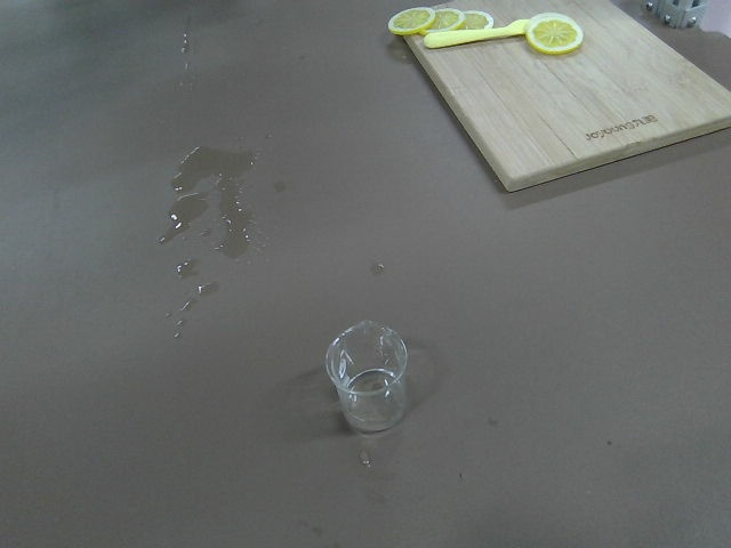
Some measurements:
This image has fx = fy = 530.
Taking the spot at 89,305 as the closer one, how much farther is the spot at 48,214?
3.2 in

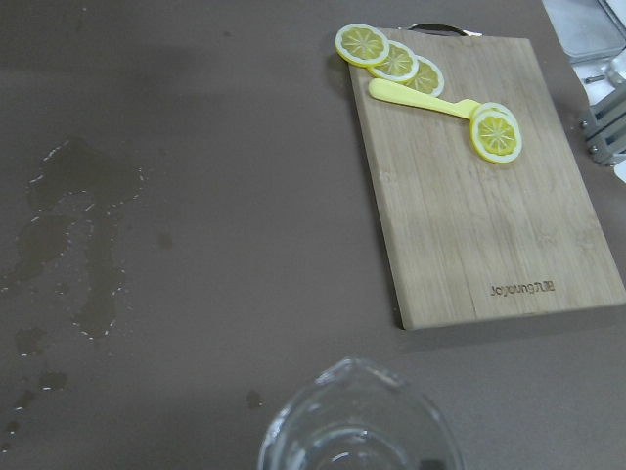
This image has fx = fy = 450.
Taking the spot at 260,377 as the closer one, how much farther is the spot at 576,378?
2.5 in

